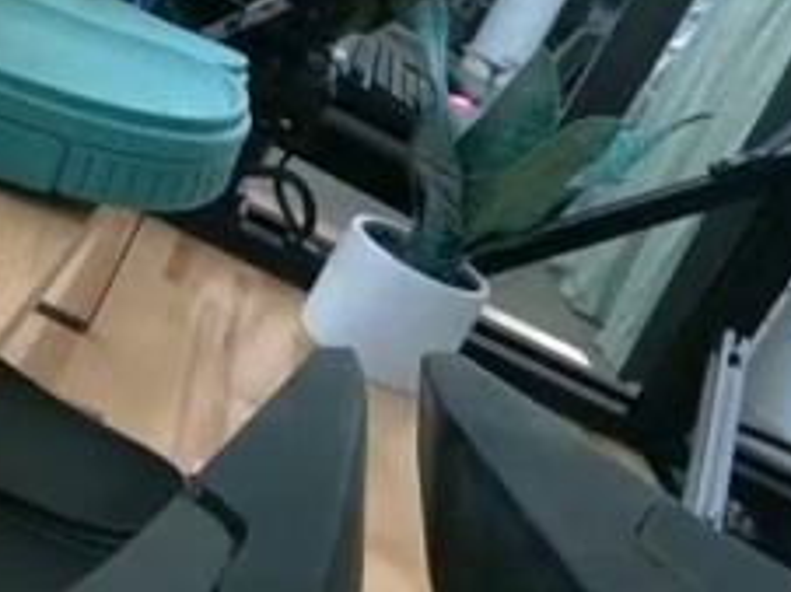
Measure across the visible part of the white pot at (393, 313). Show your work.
Actual size ≈ 9.6 cm
Opposite edges: (323, 266), (458, 348)
Size in pixels = √((458 - 323)² + (348 - 266)²) = 158 px
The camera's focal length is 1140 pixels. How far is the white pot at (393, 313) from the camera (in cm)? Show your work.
Depth = focal length × actual size / size in pixels = 1140 × 9.6 / 158 = 69.3 cm
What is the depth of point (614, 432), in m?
0.81
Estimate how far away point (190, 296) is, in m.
0.70
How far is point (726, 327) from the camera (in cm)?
77.0
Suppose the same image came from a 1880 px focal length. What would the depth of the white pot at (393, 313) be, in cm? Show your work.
Depth = focal length × actual size / size in pixels = 1880 × 9.6 / 158 = 114.2 cm
